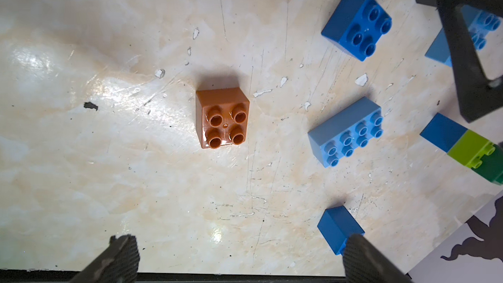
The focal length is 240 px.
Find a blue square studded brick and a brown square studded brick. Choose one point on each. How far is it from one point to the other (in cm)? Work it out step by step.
Blue square studded brick: at (359, 22), depth ~ 15.2 cm
Brown square studded brick: at (222, 115), depth ~ 14.5 cm
Gap in the image plane ~ 10.3 cm
Depth gap = 15.2 - 14.5 = 0.7 cm
Total distance = sqrt(gap in the image plane**2 + depth gap**2) = sqrt(10.3**2 + 0.7**2) = 10.3 cm
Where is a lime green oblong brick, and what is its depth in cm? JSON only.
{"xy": [473, 146], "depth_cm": 23.8}
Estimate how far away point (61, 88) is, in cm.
12.9
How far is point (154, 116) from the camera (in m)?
0.155
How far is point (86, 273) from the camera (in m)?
0.071
